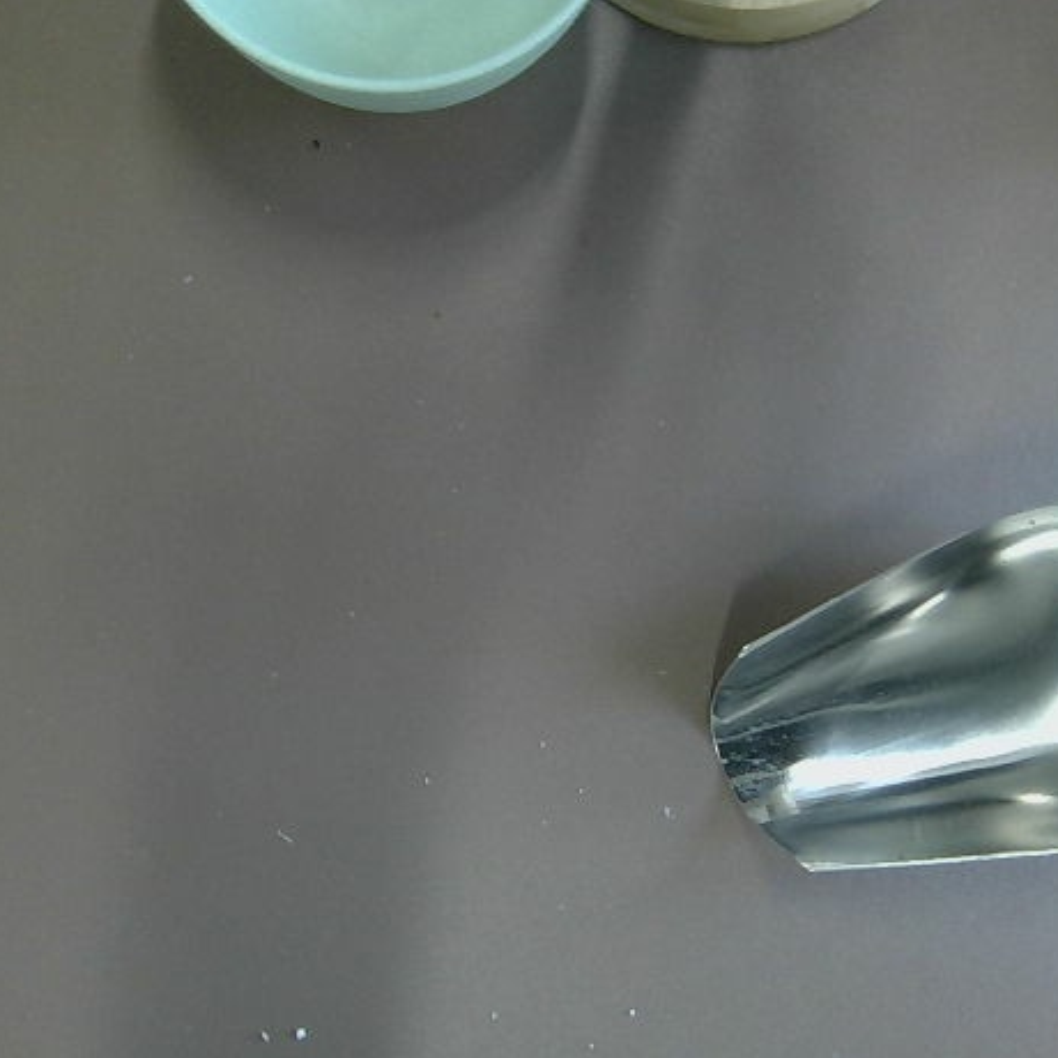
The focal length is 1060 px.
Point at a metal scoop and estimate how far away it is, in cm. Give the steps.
Location: (999, 684)
Edge pixels: (980, 528), (1009, 856)
Size in the image = √((1009 − 980)² + (856 − 528)²) = 329 px
Actual size ≈ 9.9 cm
Depth = focal length × actual size ÷ size in the image = 1060 × 9.9 ÷ 329 = 31.9 cm
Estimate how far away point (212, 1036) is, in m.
0.326
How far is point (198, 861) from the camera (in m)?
0.327
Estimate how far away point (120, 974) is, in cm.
32.6
